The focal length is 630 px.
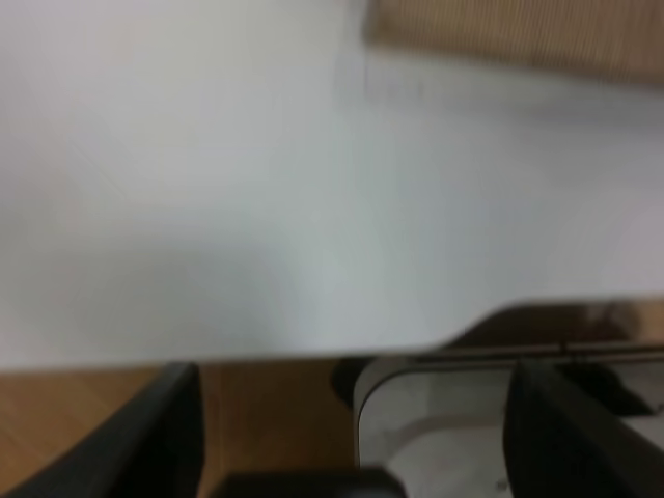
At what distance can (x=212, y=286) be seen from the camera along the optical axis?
34.6 cm

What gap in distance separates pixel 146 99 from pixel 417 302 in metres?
0.184

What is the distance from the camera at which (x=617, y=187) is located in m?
0.357

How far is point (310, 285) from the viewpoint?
0.350 metres

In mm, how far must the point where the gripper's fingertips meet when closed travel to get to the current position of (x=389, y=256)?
231

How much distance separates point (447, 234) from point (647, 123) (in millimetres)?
128

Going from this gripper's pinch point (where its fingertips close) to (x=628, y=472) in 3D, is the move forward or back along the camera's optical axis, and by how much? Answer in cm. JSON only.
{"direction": "back", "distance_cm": 3.9}

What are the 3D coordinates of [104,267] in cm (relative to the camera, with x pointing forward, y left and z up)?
(34.3, 12.7, -0.8)

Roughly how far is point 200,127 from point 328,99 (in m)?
0.071

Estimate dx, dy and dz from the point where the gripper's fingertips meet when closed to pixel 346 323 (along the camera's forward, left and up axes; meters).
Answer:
(0.228, -0.001, -0.009)

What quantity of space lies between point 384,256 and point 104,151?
162 mm

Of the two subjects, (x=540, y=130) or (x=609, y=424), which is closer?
(x=609, y=424)

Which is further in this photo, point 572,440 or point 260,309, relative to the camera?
point 260,309

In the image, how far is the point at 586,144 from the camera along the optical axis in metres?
0.355

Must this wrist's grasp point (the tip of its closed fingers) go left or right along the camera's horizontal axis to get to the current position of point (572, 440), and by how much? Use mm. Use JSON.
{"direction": "right", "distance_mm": 34}

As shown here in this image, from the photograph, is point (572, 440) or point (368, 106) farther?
point (368, 106)

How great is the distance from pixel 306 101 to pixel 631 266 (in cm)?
20.6

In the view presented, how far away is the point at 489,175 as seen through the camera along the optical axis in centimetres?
35.2

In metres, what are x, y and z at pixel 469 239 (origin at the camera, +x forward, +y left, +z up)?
(0.354, -0.074, 0.008)

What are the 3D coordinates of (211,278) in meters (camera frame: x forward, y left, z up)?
(0.346, 0.070, -0.014)

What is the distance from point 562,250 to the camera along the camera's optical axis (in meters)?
0.358

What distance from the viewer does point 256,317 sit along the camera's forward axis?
34.9cm

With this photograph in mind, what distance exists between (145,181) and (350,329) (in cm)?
13.8

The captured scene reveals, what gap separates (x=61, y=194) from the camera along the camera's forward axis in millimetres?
340

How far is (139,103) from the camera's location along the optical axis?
33.9 centimetres
